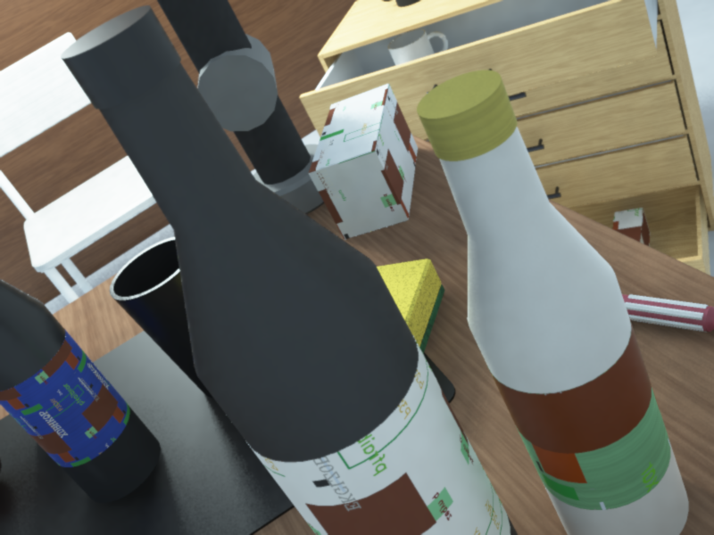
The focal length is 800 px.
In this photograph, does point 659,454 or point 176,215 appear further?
point 659,454

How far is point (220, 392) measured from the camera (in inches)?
10.70

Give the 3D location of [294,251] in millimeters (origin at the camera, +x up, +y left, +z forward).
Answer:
(5, 20, 259)

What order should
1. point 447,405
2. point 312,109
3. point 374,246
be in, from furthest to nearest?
point 312,109
point 374,246
point 447,405

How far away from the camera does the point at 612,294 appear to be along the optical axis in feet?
0.974

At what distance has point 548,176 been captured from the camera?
5.863 ft

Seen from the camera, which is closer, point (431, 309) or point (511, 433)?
point (511, 433)

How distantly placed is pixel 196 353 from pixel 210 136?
0.078 m

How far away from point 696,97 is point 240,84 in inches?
58.33

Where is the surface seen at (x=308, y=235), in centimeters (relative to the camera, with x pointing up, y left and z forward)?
(1.1, 1.6, 26.6)

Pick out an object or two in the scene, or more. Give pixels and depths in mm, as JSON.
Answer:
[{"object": "box", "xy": [366, 163], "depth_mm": 654}, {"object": "screwdriver", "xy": [669, 313], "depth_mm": 453}, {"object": "bottle", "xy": [287, 316], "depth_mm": 257}]

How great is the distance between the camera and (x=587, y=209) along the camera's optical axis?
6.194 ft

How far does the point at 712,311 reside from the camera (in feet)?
1.445

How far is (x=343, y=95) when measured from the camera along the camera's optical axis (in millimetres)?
1608

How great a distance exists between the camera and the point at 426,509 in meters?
0.303

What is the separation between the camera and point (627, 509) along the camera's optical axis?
1.121 feet

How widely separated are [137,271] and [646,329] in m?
0.352

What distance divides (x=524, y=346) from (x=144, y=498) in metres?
0.346
